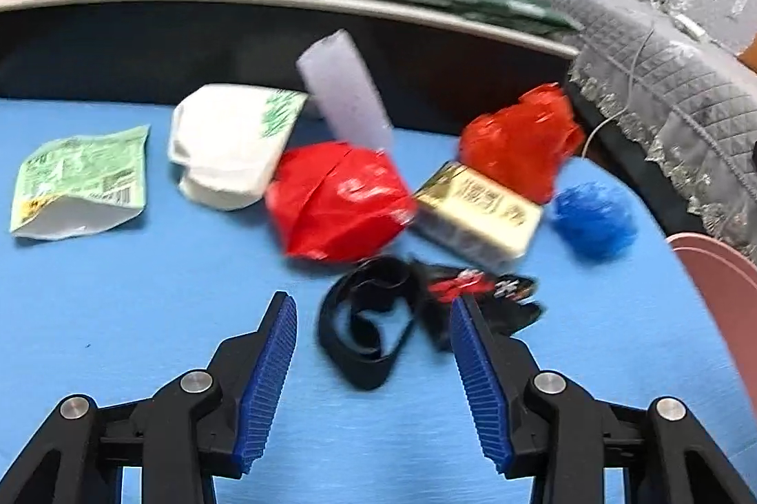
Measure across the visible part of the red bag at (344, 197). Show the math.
Physical size: about 7.2 cm
Endpoints: (276, 225), (398, 176)
Size in pixels = sqrt((398 - 276)^2 + (225 - 176)^2) = 131 px
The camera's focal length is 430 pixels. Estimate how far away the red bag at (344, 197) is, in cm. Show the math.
Depth = focal length * physical size / size in pixels = 430 * 7.2 / 131 = 23.6 cm
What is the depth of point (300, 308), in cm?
20.3
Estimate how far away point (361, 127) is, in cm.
26.9
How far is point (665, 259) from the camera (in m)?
0.279
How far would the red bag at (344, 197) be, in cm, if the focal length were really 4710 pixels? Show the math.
Depth = focal length * physical size / size in pixels = 4710 * 7.2 / 131 = 258.9 cm
